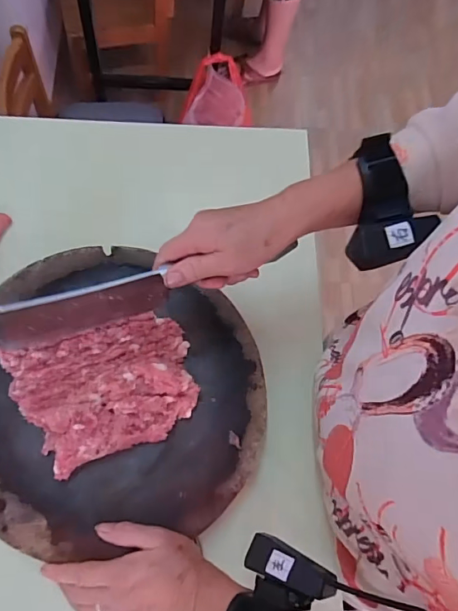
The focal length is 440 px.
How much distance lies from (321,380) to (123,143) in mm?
396

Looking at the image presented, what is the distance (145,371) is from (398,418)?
23.9 cm

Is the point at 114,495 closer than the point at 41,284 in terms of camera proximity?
Yes

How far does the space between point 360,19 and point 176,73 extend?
748 mm

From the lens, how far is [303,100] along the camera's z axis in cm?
167.9

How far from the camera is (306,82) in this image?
1.67 metres

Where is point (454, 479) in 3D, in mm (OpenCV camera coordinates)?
(106, 85, 220)

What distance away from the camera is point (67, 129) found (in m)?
0.58

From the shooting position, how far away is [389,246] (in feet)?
1.23

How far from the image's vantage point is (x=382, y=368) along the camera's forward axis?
0.31m

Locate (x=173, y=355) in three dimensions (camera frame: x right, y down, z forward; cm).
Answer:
(-6.3, 5.7, 46.7)

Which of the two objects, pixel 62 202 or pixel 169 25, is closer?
pixel 62 202

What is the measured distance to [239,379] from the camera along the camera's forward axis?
474 mm

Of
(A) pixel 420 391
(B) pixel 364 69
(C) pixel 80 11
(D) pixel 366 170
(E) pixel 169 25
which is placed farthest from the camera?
(B) pixel 364 69

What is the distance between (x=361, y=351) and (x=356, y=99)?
157.8cm

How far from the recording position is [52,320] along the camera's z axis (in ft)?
1.27

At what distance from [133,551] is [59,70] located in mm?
1355

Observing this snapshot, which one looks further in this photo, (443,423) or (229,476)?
(229,476)

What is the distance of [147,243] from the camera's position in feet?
2.08

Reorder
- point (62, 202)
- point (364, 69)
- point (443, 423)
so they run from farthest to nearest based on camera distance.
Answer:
point (364, 69) → point (62, 202) → point (443, 423)

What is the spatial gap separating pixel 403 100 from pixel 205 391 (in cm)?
160.6

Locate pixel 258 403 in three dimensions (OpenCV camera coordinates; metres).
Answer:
(0.028, 0.106, 0.465)

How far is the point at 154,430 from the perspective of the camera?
419 mm
